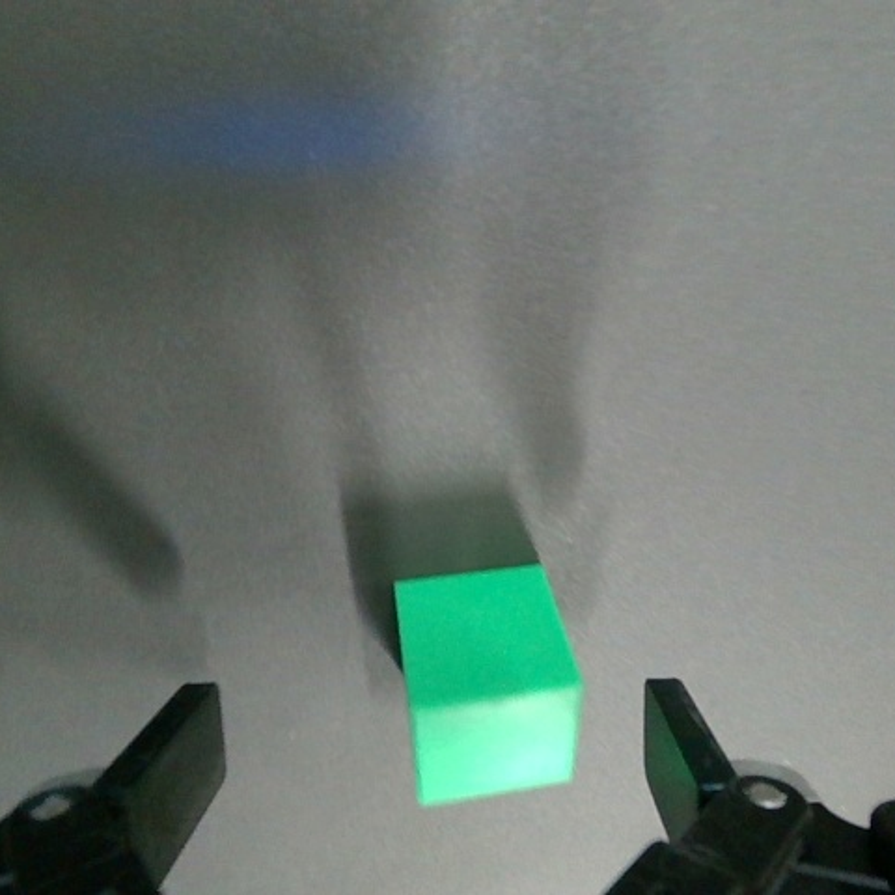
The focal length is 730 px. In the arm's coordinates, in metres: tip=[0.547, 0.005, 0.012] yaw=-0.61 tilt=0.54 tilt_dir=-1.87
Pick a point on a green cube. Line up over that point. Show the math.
Green cube: pixel (483, 683)
Going straight down, the gripper lands at: (435, 728)
Gap right in the image ≈ 0.010 m
Gap up in the image ≈ 0.026 m
Image right, in the arm's axes = (cos(yaw), sin(yaw)) = (cos(-0.61), sin(-0.61)) = (0.820, -0.573)
Image up, in the arm's axes = (-sin(yaw), cos(yaw)) = (0.573, 0.820)
Move = gap right × image right + gap up × image up = 0.010 × (0.820, -0.573) + 0.026 × (0.573, 0.820) = (0.023, 0.016) m
Goal = tip + move = (0.547, 0.005) + (0.023, 0.016) = (0.570, 0.021) m
Distance to move = √(0.023² + 0.016²) = 0.028 m
Lined up to begin with (within 0.02 m)? 0.028 ≥ 0.02, so no
